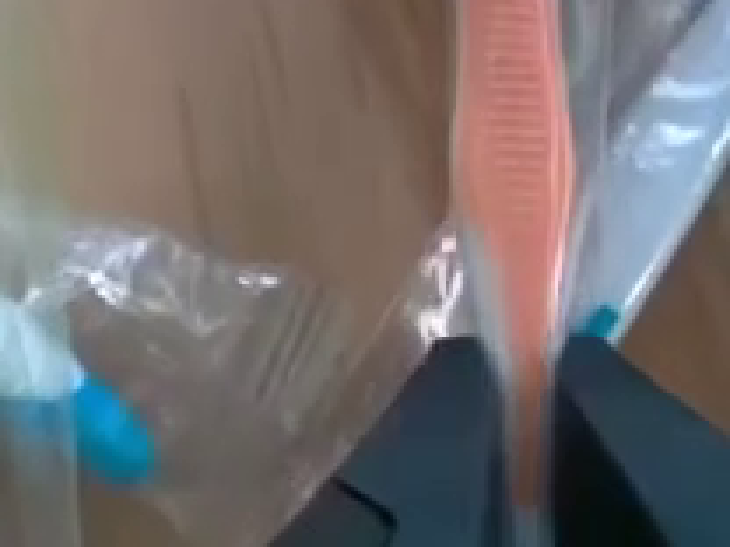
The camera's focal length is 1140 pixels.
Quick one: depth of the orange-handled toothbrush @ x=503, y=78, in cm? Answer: 11.6cm
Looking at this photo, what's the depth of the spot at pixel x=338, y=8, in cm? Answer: 12.6cm
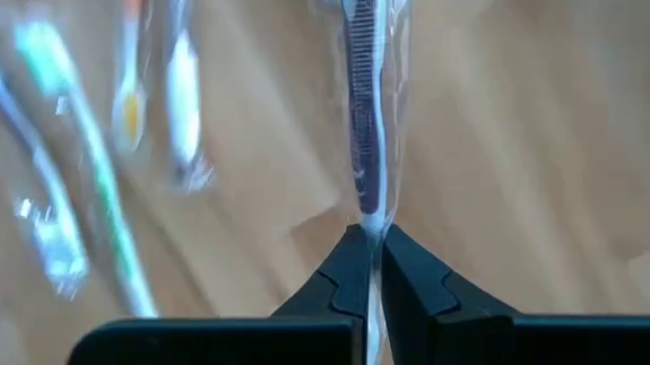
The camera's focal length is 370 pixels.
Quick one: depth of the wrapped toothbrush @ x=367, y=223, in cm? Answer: 10.2cm
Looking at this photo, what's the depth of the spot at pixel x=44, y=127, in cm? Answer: 17.6cm
